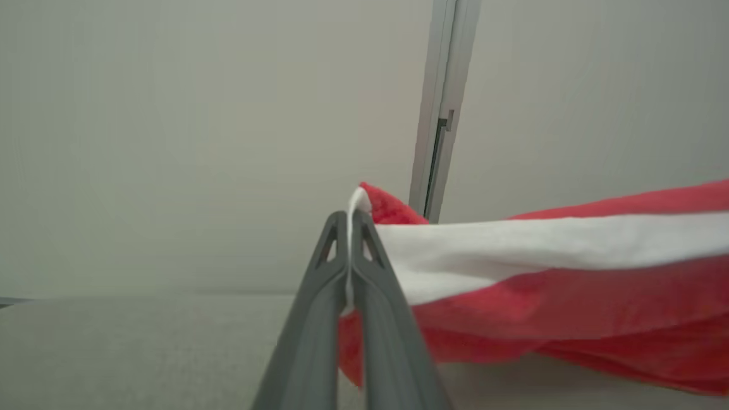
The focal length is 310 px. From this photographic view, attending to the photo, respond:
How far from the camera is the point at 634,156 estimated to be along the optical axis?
528 mm

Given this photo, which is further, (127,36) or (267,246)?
(267,246)

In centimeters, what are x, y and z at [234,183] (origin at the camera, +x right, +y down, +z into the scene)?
(-22.9, -3.8, 53.6)

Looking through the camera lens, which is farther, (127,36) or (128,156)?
(128,156)

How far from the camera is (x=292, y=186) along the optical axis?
54.0 cm

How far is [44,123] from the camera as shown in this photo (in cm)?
48.3

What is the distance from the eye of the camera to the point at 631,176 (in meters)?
0.546

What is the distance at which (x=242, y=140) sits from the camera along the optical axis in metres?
0.500

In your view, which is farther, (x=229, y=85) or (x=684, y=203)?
(x=229, y=85)

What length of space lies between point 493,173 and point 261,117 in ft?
1.332

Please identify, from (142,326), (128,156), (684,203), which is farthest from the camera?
(128,156)

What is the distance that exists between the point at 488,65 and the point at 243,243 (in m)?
0.530

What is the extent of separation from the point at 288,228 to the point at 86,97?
38.9cm

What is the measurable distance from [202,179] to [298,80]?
0.246m

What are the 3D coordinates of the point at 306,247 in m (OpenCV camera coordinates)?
(-0.111, 0.082, 0.600)

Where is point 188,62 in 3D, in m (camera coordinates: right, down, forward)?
(-0.262, -0.213, 0.442)

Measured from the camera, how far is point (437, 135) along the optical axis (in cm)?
51.6

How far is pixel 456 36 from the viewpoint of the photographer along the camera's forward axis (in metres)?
0.442

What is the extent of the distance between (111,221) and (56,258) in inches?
7.78

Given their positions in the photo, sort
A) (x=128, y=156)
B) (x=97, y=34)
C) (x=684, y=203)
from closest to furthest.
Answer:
(x=684, y=203) → (x=97, y=34) → (x=128, y=156)

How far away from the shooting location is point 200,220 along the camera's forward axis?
0.574 m

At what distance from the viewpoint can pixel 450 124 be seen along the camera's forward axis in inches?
19.95

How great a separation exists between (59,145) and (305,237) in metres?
0.459
